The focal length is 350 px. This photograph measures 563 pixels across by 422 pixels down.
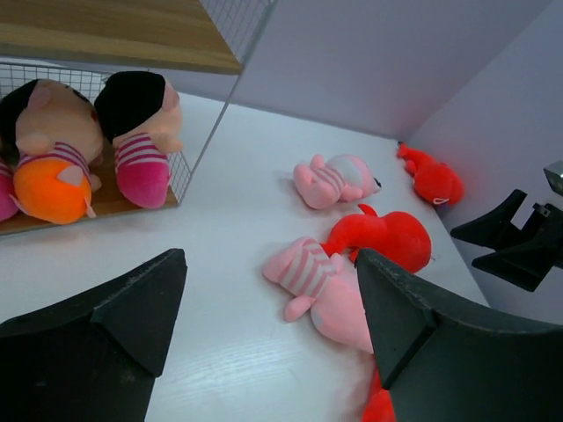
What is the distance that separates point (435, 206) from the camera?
92.0 centimetres

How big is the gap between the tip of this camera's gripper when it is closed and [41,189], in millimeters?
311

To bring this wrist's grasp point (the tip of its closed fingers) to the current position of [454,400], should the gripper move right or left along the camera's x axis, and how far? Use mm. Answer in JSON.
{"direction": "right", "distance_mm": 40}

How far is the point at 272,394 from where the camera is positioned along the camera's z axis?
1.430ft

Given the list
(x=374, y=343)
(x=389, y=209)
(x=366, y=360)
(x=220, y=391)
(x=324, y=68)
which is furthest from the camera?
(x=389, y=209)

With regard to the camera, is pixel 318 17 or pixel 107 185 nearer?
pixel 107 185

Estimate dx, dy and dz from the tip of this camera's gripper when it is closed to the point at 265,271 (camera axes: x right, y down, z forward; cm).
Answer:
(-2.2, 6.7, 36.8)

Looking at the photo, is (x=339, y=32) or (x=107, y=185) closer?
(x=107, y=185)

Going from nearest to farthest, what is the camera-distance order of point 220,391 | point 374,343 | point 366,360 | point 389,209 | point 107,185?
point 374,343 → point 220,391 → point 107,185 → point 366,360 → point 389,209

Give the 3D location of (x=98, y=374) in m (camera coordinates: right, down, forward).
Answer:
(-0.043, 0.037, 0.079)

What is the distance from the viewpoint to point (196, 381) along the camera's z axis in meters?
0.40

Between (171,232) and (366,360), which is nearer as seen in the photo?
(171,232)

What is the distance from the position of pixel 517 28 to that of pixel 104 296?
3.301ft

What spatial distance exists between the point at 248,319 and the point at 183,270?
1.153 ft

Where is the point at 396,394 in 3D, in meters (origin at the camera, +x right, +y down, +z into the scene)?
(0.032, 0.051, 0.098)

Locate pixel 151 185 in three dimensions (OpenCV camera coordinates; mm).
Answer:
(-160, -37, 415)

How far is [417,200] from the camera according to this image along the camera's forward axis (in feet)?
2.88

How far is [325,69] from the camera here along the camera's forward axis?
0.74 meters

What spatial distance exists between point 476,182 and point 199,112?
69.2 centimetres

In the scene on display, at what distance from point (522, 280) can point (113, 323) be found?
511 millimetres

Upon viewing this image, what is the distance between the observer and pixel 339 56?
71.7 cm

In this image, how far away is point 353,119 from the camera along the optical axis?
0.90m

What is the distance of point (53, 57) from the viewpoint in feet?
0.81

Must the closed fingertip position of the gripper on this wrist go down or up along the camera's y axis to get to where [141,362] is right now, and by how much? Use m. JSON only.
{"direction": "down", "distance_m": 0.028}

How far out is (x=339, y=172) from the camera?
0.67 meters

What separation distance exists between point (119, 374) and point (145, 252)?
392mm

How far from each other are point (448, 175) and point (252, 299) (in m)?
0.60
